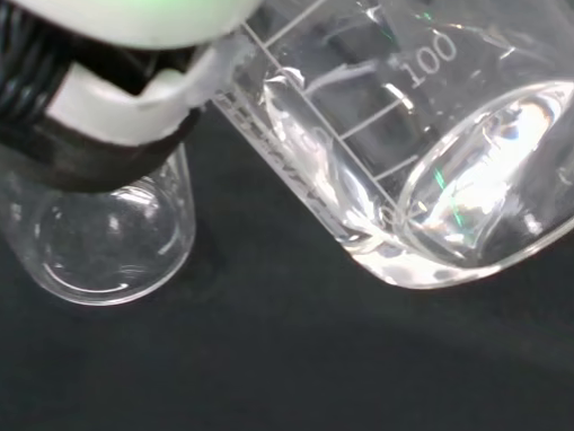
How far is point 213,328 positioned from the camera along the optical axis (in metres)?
0.248

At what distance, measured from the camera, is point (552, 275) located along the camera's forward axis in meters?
0.264

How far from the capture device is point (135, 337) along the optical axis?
245 millimetres

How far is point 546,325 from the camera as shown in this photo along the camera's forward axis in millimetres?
252

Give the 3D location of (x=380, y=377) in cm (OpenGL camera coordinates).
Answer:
(3.3, -5.7, -23.9)

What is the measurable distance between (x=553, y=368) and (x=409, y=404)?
0.178 ft

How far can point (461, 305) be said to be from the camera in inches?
10.07

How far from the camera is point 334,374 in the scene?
9.44 inches

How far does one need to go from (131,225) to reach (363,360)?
9.9cm

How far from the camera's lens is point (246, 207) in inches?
10.91

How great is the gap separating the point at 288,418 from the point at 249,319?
3.9cm

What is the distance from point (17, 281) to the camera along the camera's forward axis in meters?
0.256

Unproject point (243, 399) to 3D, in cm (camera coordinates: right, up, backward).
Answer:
(-1.5, -6.3, -23.4)

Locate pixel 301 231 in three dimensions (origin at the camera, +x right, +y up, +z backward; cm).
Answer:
(0.6, -0.6, -27.2)

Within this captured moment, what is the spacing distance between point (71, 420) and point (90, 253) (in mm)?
60

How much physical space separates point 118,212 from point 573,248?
177mm

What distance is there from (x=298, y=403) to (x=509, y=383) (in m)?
0.074

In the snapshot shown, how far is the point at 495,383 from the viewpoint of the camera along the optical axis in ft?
0.785
